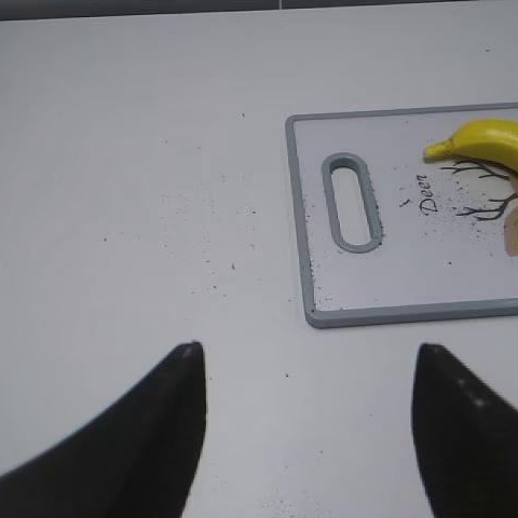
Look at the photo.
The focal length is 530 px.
- Want to know: the banana or the cutting board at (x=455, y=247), nearer the gripper tips?
(1) the banana
(2) the cutting board
- (2) the cutting board
